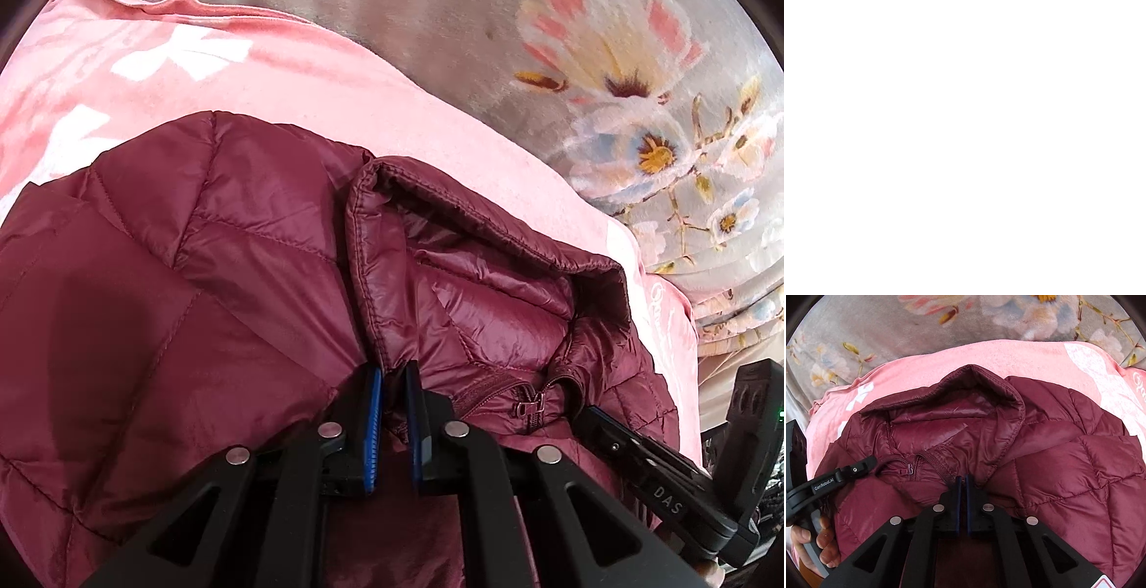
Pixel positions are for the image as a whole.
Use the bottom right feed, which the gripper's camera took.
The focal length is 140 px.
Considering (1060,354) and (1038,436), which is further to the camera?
(1060,354)

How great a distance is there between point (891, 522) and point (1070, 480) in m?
0.12

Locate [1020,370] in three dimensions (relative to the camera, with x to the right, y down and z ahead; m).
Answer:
(0.081, -0.114, 0.177)

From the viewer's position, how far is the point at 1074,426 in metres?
0.11

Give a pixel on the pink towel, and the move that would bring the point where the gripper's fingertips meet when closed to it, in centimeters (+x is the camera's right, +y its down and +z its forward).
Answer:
[1010,355], offset (7.3, -18.8, 6.1)

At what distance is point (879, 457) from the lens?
159 mm

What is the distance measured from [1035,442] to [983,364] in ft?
0.52

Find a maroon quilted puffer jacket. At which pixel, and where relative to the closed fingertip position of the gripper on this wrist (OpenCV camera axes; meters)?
(1066, 464), offset (0.080, -0.022, -0.038)

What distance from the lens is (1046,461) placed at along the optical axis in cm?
10.0

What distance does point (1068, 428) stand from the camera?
10.7cm

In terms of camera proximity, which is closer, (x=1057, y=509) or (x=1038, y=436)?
(x=1057, y=509)

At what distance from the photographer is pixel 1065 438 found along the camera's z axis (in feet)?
0.34

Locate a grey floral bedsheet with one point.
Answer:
[876, 322]

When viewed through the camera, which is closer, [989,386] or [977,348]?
[989,386]

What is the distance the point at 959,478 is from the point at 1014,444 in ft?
0.18

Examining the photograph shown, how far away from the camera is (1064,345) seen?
179 millimetres

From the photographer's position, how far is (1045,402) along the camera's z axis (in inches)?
4.98

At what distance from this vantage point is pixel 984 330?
0.713ft

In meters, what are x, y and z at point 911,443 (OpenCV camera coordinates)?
(-0.067, -0.004, 0.159)

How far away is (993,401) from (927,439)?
0.09 m
